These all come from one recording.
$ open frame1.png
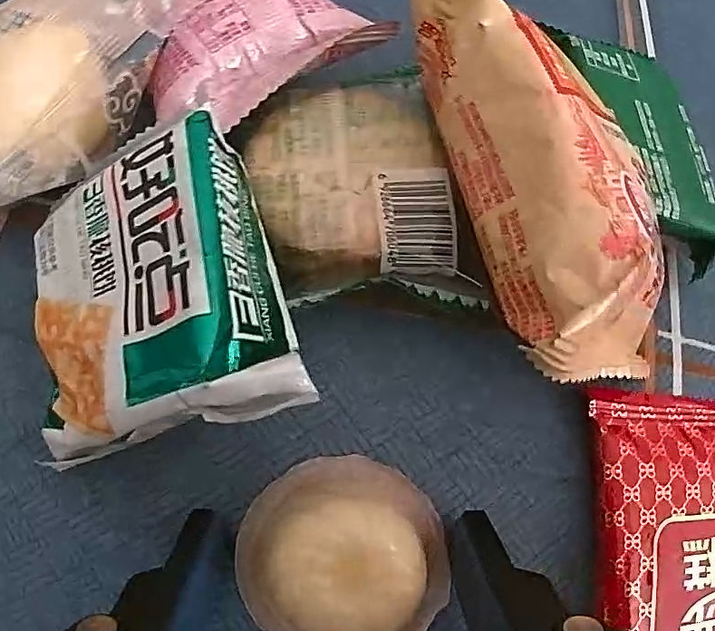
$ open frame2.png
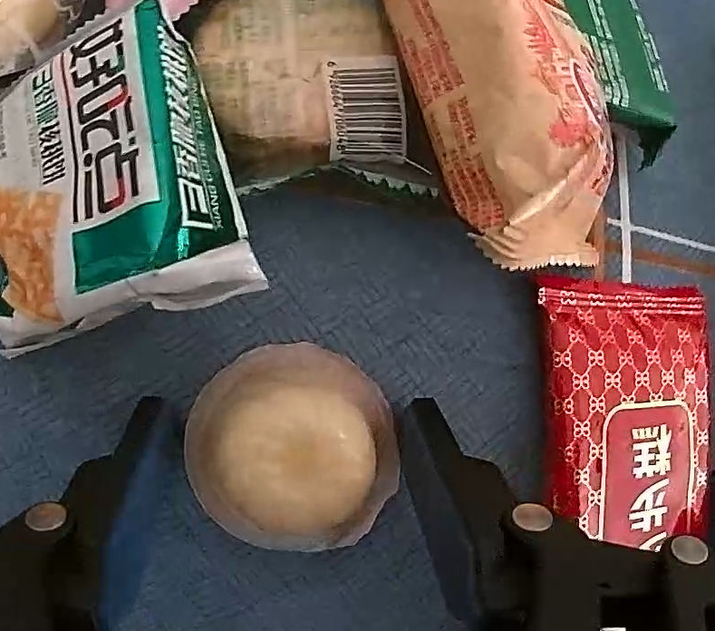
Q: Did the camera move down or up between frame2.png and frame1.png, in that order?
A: Up
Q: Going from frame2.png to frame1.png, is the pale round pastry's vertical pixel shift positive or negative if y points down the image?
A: Positive
